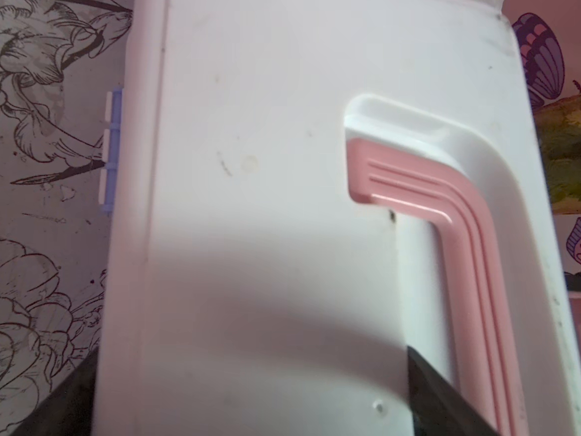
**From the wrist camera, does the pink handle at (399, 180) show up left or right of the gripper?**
right

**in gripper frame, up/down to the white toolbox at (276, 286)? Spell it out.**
three centimetres up

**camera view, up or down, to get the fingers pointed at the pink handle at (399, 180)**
up

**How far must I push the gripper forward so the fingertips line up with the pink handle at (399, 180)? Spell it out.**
two centimetres

